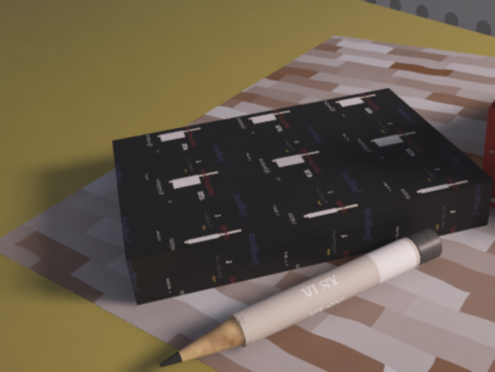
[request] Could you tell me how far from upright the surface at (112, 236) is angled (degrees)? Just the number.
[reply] 90
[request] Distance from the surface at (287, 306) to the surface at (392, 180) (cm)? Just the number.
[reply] 9.6
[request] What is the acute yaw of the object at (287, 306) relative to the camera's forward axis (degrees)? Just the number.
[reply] 65
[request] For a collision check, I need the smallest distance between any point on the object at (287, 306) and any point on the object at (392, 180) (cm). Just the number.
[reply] 0.5
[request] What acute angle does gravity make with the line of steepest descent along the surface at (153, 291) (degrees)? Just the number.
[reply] 0
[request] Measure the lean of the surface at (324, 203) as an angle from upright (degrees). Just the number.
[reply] 90
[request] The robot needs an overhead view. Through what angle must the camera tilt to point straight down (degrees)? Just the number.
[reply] 59
